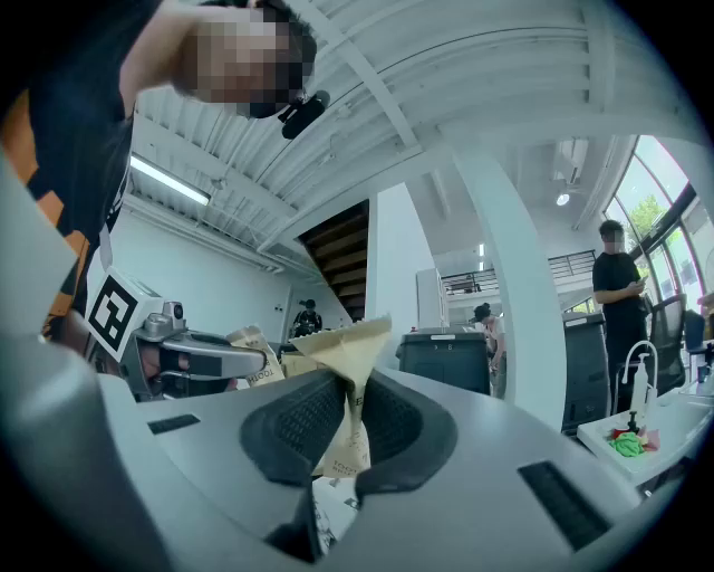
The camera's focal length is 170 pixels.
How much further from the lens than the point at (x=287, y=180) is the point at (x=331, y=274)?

~1.13 meters

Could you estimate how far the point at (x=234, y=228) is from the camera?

~2.45 meters

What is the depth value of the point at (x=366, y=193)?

~1.53 meters

